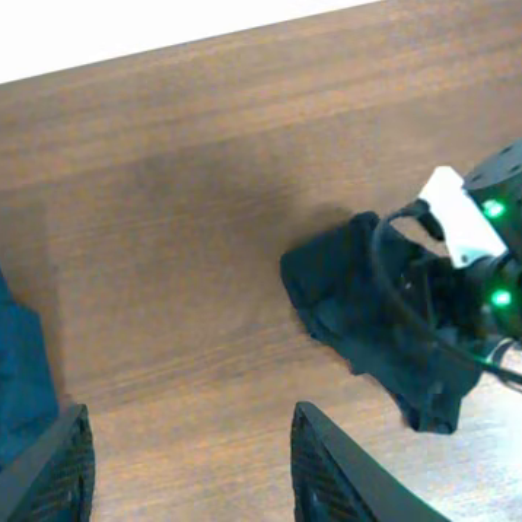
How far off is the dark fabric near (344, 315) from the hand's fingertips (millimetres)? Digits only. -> 413
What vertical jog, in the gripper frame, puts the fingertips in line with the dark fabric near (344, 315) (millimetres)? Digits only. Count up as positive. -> -189
